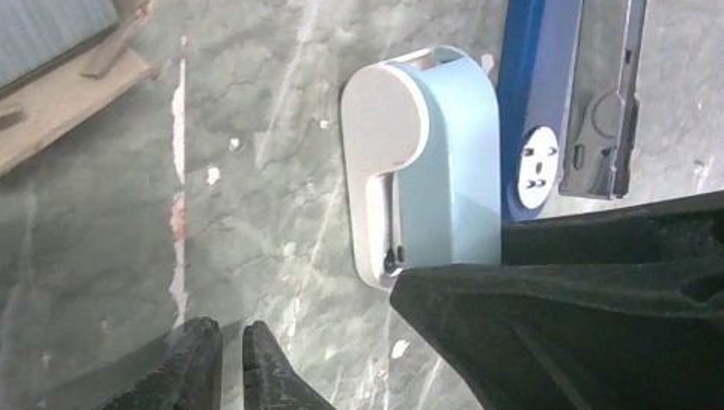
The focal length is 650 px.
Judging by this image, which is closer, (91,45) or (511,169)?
(91,45)

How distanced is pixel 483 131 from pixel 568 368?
57 mm

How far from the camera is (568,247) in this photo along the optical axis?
167 mm

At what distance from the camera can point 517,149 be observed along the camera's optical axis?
227mm

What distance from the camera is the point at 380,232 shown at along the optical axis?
7.07 inches

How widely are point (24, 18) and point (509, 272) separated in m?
0.106

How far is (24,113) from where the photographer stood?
101 mm

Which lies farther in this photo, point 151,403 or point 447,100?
point 447,100

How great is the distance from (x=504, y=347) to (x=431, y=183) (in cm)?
4.2

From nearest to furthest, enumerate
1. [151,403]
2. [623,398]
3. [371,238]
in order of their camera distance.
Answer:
[151,403] < [623,398] < [371,238]

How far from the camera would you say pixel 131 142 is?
125 millimetres

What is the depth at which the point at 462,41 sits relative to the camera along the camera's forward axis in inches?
8.15

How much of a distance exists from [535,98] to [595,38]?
2.4 centimetres

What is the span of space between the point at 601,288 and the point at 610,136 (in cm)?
10.2

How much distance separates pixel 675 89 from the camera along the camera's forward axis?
1.170ft

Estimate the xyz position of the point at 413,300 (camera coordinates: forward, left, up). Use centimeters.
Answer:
(16.6, -1.2, -2.4)

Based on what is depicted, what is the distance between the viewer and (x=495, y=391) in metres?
0.156

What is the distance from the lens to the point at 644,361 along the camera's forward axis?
128 millimetres

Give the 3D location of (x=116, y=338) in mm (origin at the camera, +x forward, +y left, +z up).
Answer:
(128, 51, -28)

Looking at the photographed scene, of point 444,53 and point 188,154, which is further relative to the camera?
point 444,53

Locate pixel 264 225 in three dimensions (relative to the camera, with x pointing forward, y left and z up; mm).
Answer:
(156, 24, -5)

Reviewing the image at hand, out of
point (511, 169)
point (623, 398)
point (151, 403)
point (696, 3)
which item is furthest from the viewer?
point (696, 3)

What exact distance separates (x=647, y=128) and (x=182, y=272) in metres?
0.269
